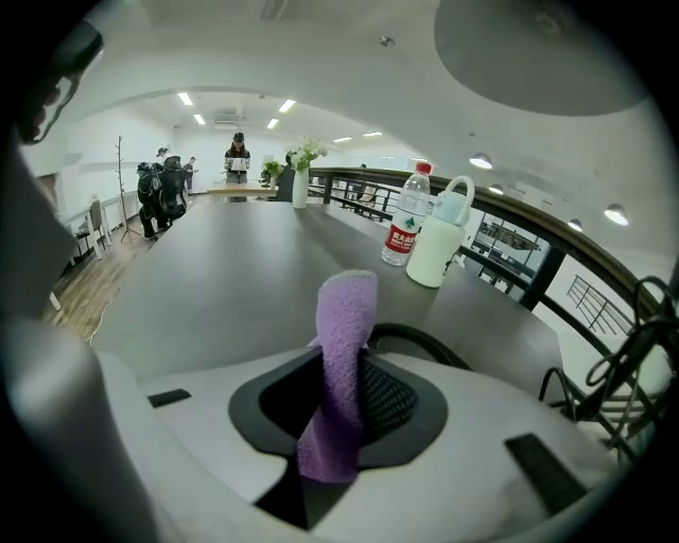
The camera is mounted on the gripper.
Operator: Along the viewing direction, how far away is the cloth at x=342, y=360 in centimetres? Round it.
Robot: 9cm
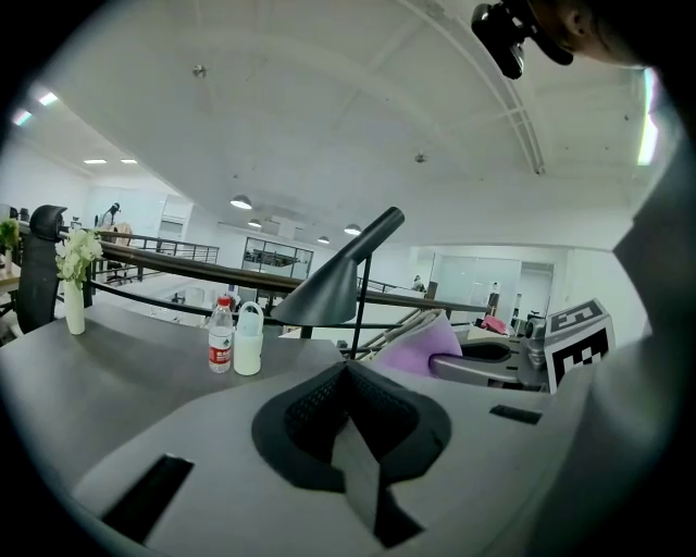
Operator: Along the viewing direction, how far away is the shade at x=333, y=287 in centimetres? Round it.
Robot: 27cm
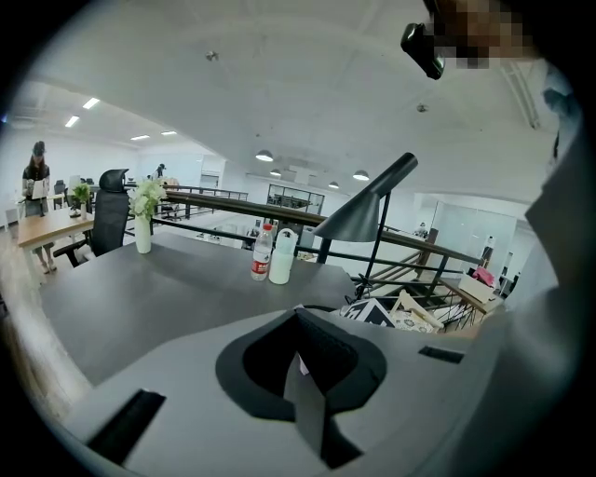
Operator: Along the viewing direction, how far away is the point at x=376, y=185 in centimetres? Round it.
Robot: 28cm
